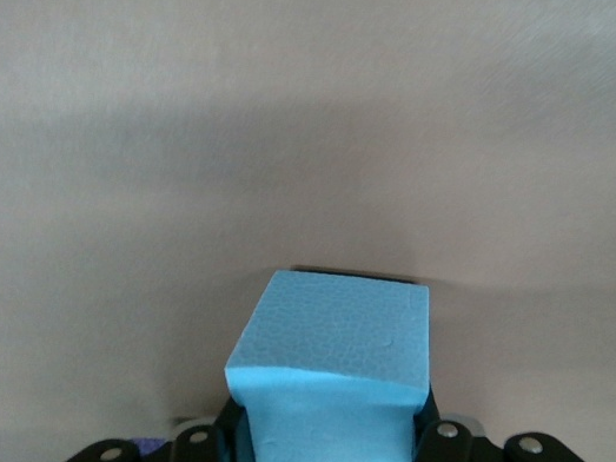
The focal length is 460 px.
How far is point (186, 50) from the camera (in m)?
0.163
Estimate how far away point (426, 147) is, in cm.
16.5
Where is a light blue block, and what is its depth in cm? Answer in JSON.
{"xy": [329, 364], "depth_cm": 12.4}
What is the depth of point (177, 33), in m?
0.161
